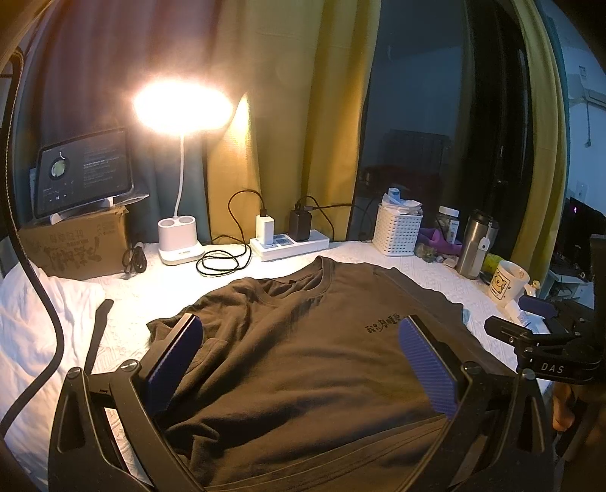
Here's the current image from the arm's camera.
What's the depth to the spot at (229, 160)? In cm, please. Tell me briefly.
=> Roughly 44.9 cm.
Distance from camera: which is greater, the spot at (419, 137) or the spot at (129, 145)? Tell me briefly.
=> The spot at (419, 137) is further.
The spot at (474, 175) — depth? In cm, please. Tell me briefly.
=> About 82.5 cm.
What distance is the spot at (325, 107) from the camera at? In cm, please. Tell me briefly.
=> Maybe 44.5 cm.
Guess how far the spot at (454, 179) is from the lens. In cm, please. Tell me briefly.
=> Maybe 73.9 cm.
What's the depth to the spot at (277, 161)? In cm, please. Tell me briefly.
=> I'd estimate 49.4 cm.
